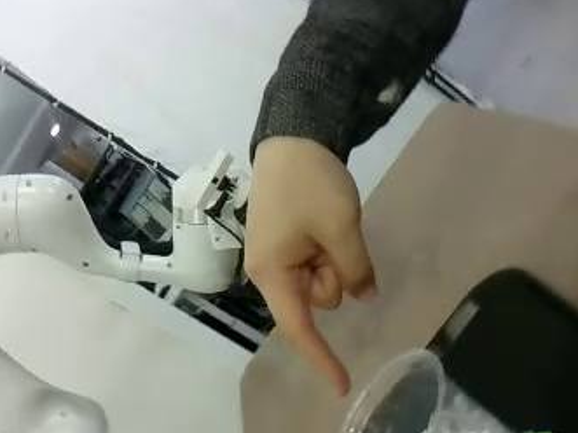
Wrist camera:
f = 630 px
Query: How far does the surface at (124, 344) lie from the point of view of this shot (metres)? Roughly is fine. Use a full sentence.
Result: The surface at (124, 344) lies at roughly 1.8 m from the camera.
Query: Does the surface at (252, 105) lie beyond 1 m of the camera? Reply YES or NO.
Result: YES
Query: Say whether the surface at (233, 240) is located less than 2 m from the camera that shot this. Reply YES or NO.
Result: YES
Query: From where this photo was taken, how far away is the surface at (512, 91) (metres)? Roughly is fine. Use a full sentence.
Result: Measured from the camera, the surface at (512, 91) is 2.7 m away.
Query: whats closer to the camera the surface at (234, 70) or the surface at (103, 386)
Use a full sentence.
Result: Between the surface at (234, 70) and the surface at (103, 386), the one closer to the camera is the surface at (103, 386).
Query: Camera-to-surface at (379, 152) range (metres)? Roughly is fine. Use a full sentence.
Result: From the lens, the surface at (379, 152) is about 2.4 m away.
